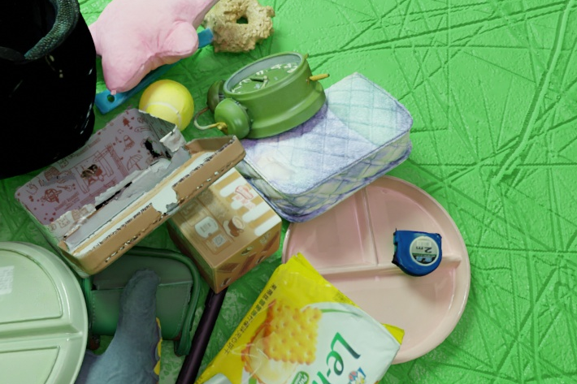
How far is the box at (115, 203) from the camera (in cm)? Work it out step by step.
Endpoints: (70, 264), (234, 137)
Physical size ≈ 20.8 cm
Size in the image = √((234 − 70)² + (264 − 137)²) = 207 px
Focal length ≈ 750 px
Depth = focal length × physical size / size in the image = 750 × 20.8 / 207 = 75.4 cm
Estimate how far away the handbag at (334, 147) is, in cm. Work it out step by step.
Endpoints: (261, 195), (404, 106)
Physical size ≈ 19.8 cm
Size in the image = √((404 − 261)² + (195 − 106)²) = 168 px
Depth = focal length × physical size / size in the image = 750 × 19.8 / 168 = 88.4 cm
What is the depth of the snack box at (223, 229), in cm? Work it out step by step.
Endpoints: (188, 257), (263, 198)
Physical size ≈ 10.7 cm
Size in the image = √((263 − 188)² + (257 − 198)²) = 95 px
Depth = focal length × physical size / size in the image = 750 × 10.7 / 95 = 84.5 cm
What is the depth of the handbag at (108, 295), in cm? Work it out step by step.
Endpoints: (82, 287), (202, 287)
Physical size ≈ 13.3 cm
Size in the image = 202 − 82 = 120 px
Depth = focal length × physical size / size in the image = 750 × 13.3 / 120 = 83.1 cm
